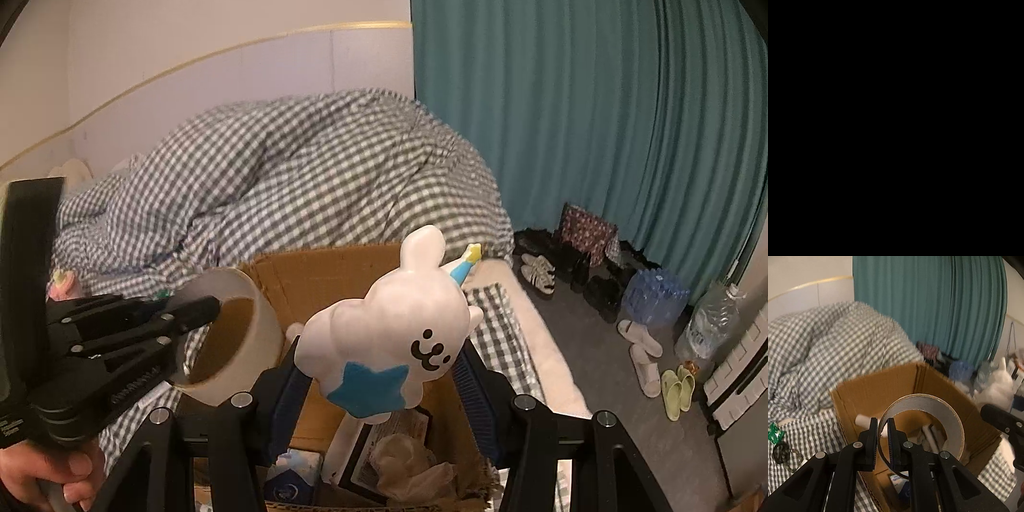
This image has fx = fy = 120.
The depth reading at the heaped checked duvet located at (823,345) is 30.3 cm.
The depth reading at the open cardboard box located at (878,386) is 28.6 cm.
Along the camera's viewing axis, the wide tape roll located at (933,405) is 12.5 cm out.
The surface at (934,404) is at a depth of 12.4 cm.
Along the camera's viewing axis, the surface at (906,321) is 145.8 cm out.
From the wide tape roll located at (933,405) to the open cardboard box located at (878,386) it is 18.2 cm.
